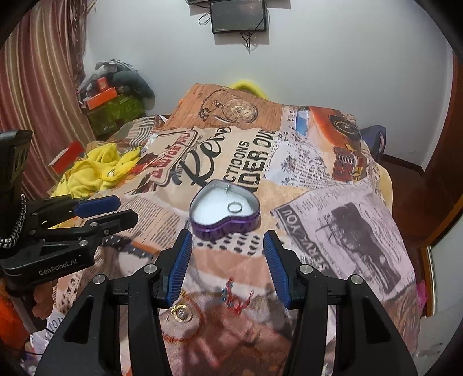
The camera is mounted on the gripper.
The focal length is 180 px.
Any idea how wide the purple heart-shaped tin is? (in inches) Just the number.
Answer:
4.0
the depth at the purple heart-shaped tin? (in inches) Just the number.
Answer:
10.4
When you look at this photo, can you tell me which of the two, the yellow cloth at pixel (102, 169) or the bed cover, is positioned farther away from the camera that took it?
Answer:
yellow cloth
